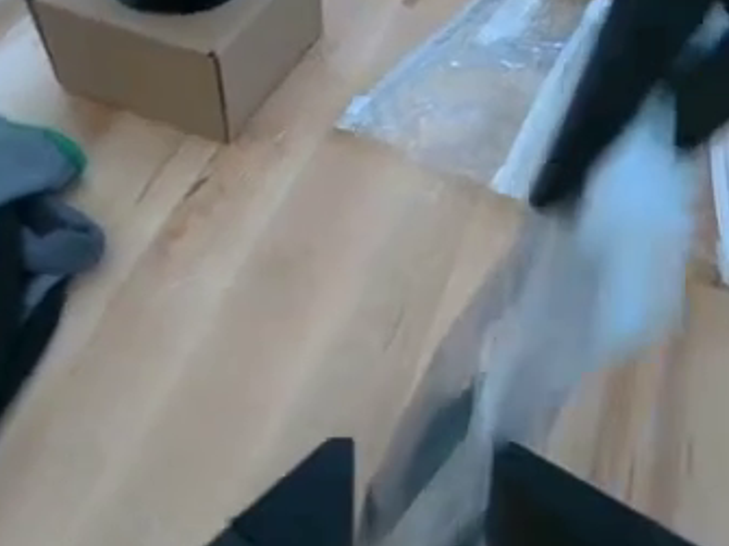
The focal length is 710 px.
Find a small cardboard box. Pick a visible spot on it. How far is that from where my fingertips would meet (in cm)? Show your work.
Where the fingertips would meet: pixel (424, 475), depth: about 11.0 cm
Small cardboard box: pixel (188, 70), depth: about 32.4 cm
Forward = object depth - fingertip depth = 32.4 - 11.0 = 21.4 cm
Right of the fingertips: about -8.9 cm
Down from the fingertips: about -14.9 cm
Total distance = sqrt(forward^2 + right^2 + down^2) = sqrt(21.4^2 + (-8.9)^2 + (-14.9)^2) = 27.6 cm
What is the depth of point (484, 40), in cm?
39.6
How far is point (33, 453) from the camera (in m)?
0.260
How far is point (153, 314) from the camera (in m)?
0.295
